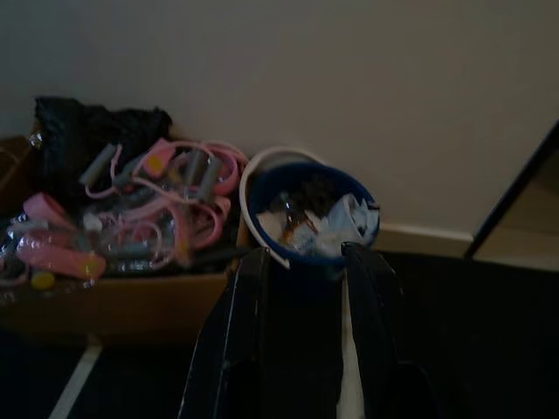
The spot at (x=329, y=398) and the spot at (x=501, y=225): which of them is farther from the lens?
the spot at (x=501, y=225)
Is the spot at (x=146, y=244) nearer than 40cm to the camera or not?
no
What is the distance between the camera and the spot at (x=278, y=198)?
84.6cm
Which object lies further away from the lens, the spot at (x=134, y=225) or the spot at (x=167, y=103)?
the spot at (x=167, y=103)
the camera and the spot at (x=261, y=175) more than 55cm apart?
yes
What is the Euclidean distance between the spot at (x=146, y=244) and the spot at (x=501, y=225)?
97.1cm
